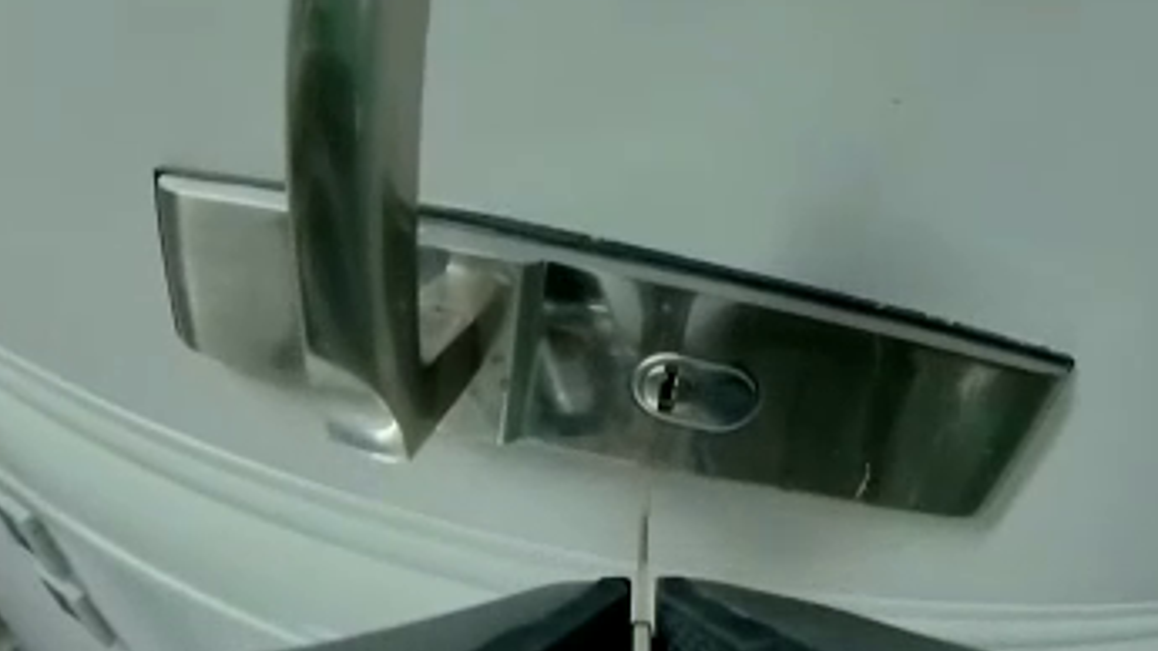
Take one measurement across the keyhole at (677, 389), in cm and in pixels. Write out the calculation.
Actual size ≈ 4.0 cm
Opposite edges: (631, 378), (755, 409)
Apparent size = √((755 − 631)² + (409 − 378)²) = 128 px
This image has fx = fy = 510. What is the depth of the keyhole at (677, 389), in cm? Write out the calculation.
Distance = focal length × actual size / apparent size = 510 × 4.0 / 128 = 15.9 cm
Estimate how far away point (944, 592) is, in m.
0.21
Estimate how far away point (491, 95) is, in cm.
12.7
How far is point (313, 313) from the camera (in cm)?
7.8
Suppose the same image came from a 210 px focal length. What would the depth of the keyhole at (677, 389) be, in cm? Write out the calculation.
Distance = focal length × actual size / apparent size = 210 × 4.0 / 128 = 6.6 cm
